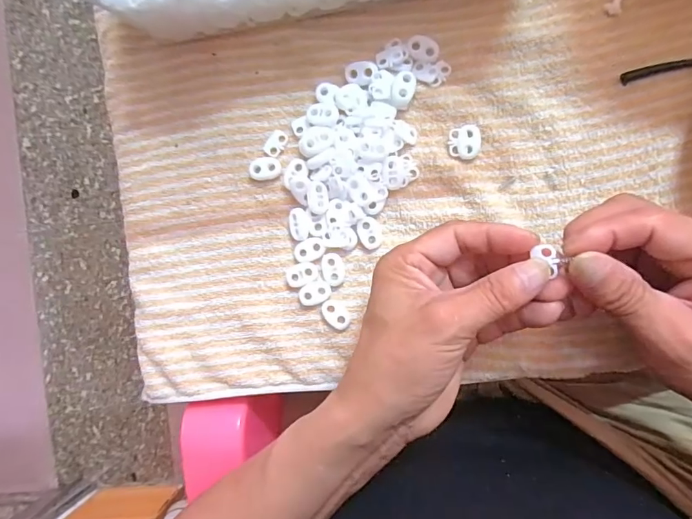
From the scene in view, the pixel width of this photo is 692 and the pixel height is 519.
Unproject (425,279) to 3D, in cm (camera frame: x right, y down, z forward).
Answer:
(4.3, 1.1, 24.2)

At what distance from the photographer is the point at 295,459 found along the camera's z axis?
24.8 cm

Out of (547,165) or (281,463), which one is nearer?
(281,463)

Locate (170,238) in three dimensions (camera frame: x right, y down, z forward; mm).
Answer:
(-127, -15, 320)

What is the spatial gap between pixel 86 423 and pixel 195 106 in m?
0.801

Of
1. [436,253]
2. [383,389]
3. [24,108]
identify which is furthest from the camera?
[24,108]

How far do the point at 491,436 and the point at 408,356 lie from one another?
0.523ft

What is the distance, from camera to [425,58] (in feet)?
0.969

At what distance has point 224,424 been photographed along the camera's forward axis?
32.0 centimetres

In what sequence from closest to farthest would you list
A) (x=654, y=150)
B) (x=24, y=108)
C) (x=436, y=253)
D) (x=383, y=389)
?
(x=383, y=389), (x=436, y=253), (x=654, y=150), (x=24, y=108)

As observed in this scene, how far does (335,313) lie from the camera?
30.1 cm

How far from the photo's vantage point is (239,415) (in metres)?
0.320

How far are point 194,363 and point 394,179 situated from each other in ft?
0.633

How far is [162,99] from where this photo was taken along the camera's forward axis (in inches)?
12.32

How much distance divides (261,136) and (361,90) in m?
0.076

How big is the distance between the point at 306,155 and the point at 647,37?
0.768 feet

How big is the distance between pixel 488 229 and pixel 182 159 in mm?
220

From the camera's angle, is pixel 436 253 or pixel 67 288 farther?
pixel 67 288

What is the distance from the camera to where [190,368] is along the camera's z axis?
0.316 m

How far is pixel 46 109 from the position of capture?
0.882m

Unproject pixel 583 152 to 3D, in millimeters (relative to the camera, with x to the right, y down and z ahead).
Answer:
(156, -71, 289)

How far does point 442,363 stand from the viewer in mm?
216

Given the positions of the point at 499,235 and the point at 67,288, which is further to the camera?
the point at 67,288
